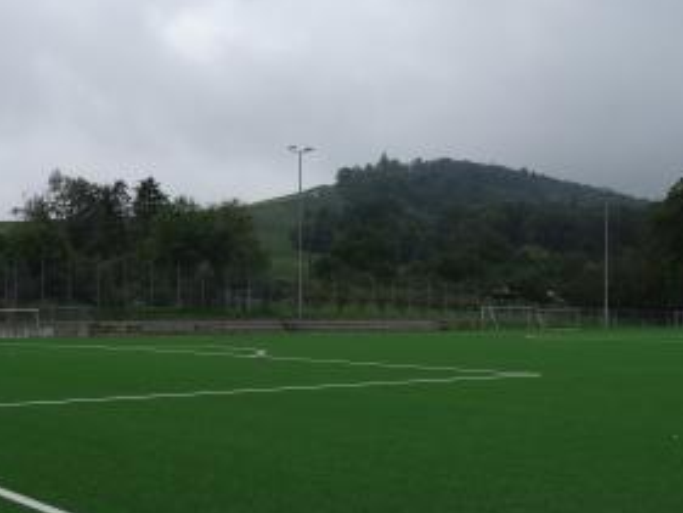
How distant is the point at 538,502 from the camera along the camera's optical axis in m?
6.48

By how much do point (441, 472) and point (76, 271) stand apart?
44.2 m

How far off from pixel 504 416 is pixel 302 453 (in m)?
3.46

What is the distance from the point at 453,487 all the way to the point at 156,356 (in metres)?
19.6

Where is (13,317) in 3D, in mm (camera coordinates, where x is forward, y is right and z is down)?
(46334, -14683, 2742)

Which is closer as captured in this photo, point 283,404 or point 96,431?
point 96,431

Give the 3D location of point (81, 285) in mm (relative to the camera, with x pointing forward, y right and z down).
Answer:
(49560, -12404, 1424)

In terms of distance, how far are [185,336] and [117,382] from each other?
2822 centimetres

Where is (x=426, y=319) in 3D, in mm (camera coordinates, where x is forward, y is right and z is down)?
(62259, 5062, 3821)

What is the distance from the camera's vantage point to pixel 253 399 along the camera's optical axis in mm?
13451

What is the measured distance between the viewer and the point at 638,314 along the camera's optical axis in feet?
243

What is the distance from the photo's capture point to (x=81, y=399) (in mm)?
13560

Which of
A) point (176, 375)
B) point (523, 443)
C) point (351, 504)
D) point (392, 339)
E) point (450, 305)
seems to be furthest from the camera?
point (450, 305)

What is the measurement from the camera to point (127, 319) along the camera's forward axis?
1964 inches

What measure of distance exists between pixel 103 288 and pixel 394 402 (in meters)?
39.0

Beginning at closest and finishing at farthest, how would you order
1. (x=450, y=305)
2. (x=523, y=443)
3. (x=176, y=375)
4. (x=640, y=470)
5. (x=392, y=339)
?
1. (x=640, y=470)
2. (x=523, y=443)
3. (x=176, y=375)
4. (x=392, y=339)
5. (x=450, y=305)

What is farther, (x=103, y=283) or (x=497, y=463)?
(x=103, y=283)

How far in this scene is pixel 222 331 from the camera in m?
50.0

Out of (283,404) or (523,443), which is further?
(283,404)

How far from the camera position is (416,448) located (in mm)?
8894

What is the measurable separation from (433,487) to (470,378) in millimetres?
10356

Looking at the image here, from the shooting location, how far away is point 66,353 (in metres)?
27.3

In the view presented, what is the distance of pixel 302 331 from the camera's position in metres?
50.3
